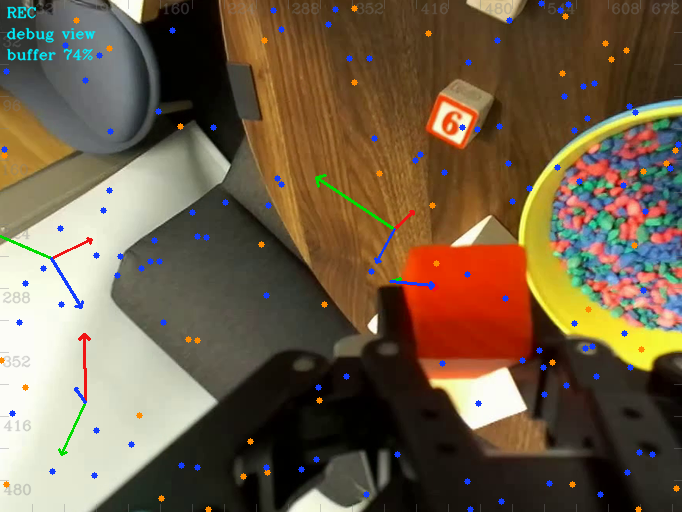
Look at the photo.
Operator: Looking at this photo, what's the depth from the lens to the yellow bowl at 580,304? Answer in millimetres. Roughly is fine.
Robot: 378 millimetres
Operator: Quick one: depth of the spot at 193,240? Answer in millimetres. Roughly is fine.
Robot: 1522 millimetres
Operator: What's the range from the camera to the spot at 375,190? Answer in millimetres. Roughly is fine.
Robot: 495 millimetres
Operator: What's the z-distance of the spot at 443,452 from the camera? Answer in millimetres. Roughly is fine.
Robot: 88 millimetres
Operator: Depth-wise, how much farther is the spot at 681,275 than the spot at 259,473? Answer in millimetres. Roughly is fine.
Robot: 242 millimetres
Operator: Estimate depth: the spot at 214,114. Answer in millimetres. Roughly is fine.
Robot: 1971 millimetres
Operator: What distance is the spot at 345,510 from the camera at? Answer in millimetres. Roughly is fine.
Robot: 1633 millimetres
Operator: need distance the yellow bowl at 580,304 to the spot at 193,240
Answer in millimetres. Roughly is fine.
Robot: 1271 millimetres
